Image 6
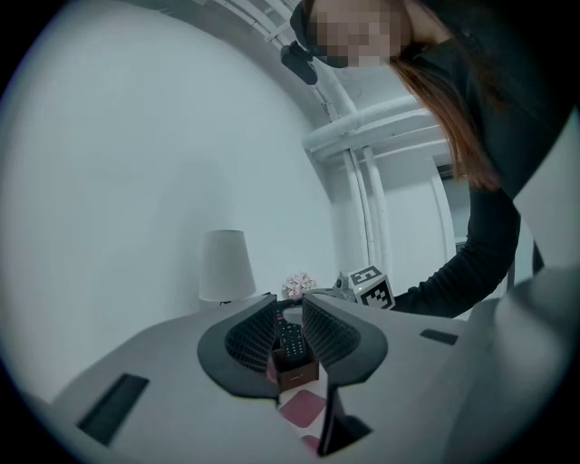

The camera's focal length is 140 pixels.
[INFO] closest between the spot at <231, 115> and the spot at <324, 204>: the spot at <231, 115>
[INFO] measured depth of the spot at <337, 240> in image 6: 1.382 m
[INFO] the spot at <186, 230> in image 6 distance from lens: 0.373 m
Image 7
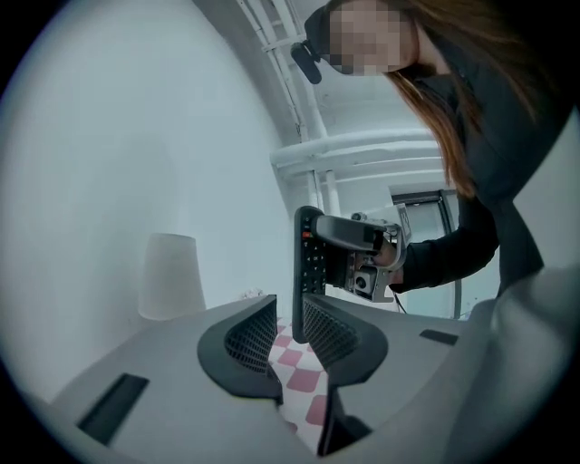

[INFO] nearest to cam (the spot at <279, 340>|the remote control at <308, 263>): the remote control at <308, 263>
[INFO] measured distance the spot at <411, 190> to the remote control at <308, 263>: 1.944 m
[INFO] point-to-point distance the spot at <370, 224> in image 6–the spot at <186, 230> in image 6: 1.201 m
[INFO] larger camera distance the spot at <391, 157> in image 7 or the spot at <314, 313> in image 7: the spot at <391, 157> in image 7
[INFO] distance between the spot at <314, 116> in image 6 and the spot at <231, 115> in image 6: 1.368 m
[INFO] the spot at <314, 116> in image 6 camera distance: 1.416 m
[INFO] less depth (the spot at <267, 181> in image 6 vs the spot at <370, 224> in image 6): the spot at <267, 181> in image 6
